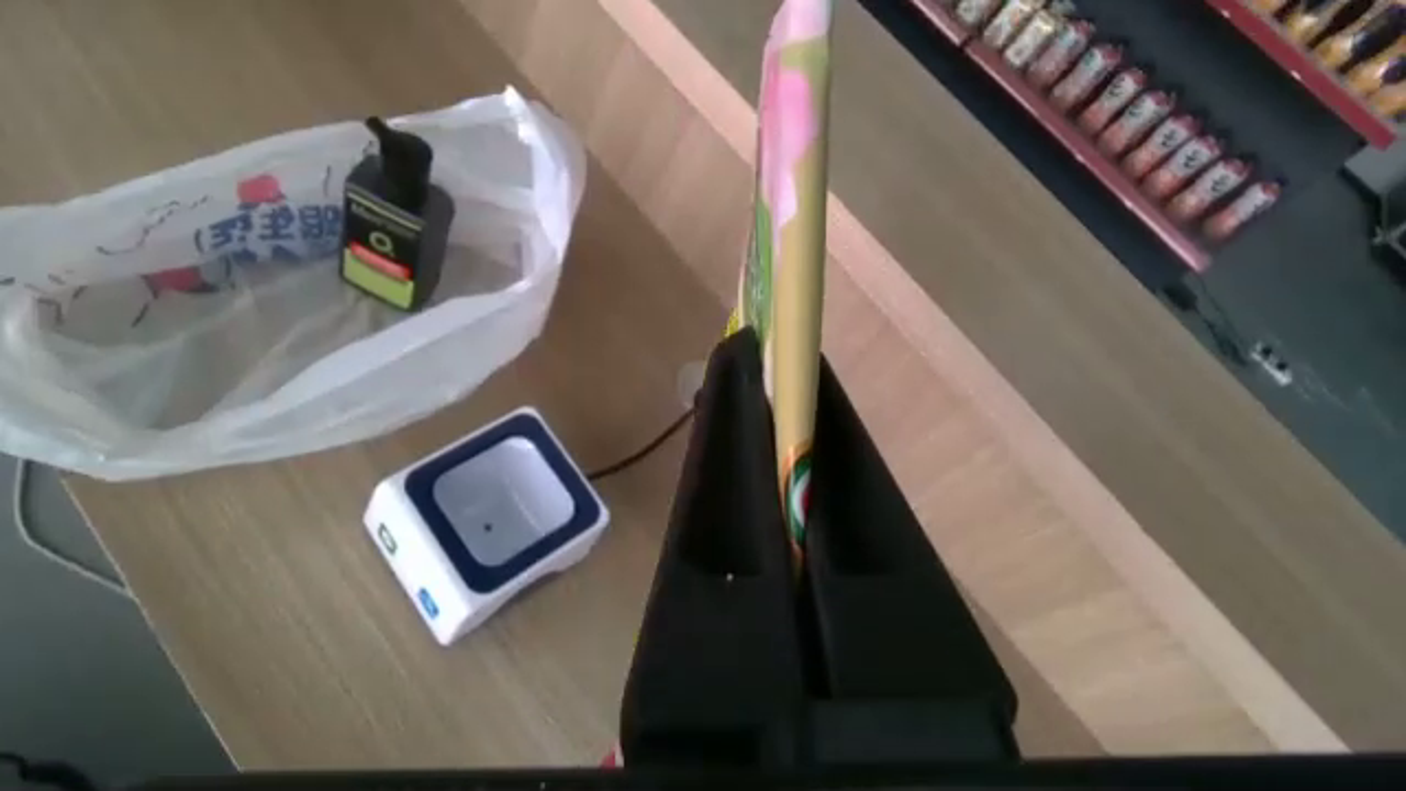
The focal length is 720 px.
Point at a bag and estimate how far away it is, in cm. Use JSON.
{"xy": [198, 352], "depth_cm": 45.4}
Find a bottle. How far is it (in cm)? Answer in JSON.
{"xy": [398, 205], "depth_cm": 45.2}
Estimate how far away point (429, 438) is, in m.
0.486
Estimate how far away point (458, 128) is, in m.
0.470
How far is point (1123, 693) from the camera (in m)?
0.514
